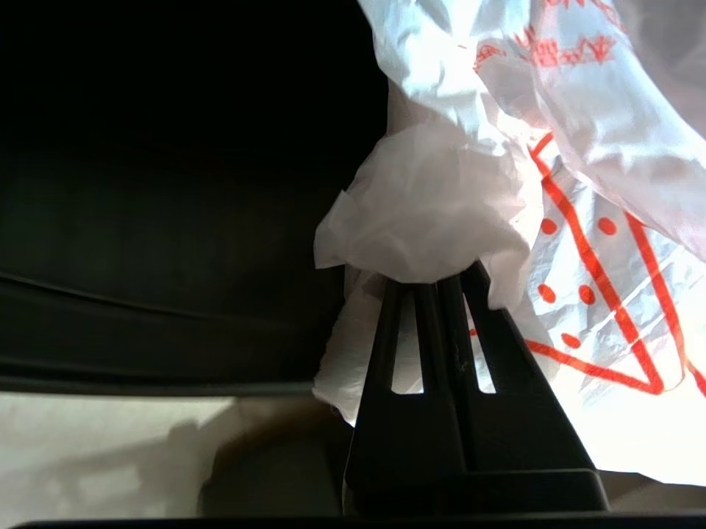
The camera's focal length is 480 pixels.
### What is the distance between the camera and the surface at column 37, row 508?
Looks like 594 mm.

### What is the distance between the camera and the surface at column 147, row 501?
Looks like 654 mm.

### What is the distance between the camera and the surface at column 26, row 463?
Looks like 535 mm.

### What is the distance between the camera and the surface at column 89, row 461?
Looks like 566 mm.

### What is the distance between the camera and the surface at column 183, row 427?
Looks like 574 mm.

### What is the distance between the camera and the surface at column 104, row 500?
Looks like 623 mm.

